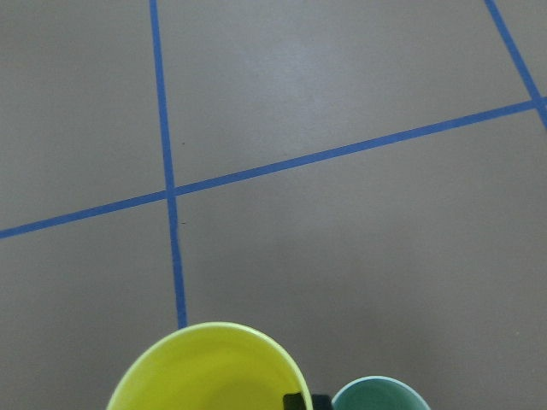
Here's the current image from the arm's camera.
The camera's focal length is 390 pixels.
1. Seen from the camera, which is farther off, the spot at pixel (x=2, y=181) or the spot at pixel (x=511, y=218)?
The spot at pixel (x=2, y=181).
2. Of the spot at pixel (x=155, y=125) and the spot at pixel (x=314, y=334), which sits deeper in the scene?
The spot at pixel (x=155, y=125).
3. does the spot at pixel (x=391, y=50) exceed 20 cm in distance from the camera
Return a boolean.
True
